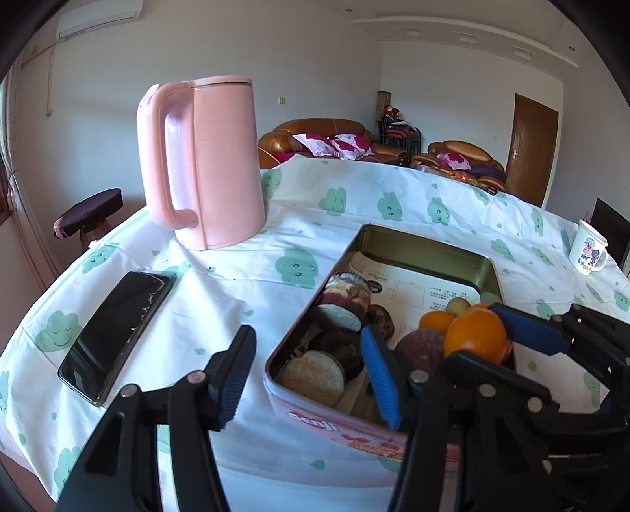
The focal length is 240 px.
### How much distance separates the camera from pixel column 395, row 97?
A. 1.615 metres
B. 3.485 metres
B

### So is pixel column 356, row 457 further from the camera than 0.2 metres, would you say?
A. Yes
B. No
B

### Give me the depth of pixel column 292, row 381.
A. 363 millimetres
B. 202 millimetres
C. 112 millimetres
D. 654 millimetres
C

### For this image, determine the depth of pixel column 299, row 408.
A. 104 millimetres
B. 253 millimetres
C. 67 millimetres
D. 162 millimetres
A

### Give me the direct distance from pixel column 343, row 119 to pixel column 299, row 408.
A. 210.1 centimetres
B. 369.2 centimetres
B

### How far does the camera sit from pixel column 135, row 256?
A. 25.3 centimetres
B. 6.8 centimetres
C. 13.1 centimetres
A

